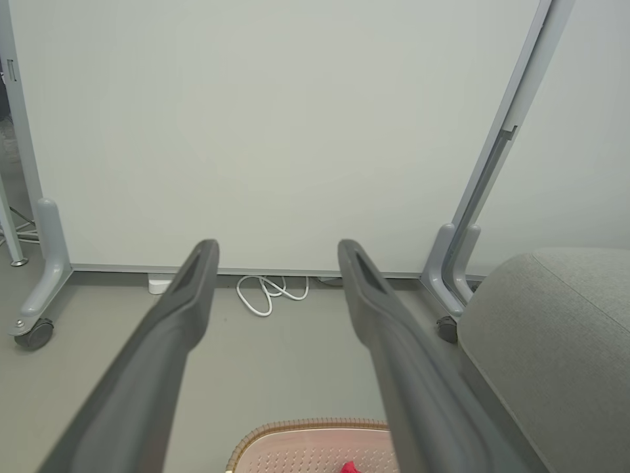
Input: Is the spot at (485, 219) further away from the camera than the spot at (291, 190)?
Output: Yes.
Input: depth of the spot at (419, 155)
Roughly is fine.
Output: The camera is 0.75 m from the spot at (419, 155).
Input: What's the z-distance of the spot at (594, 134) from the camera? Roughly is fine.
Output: Its depth is about 0.80 m.
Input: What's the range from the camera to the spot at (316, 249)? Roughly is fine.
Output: I'd estimate 0.83 m.
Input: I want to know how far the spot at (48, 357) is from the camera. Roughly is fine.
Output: About 0.58 m.
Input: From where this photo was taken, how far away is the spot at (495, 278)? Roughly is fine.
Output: Approximately 0.61 m.
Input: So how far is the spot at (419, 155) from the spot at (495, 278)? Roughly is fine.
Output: They're about 0.31 m apart.
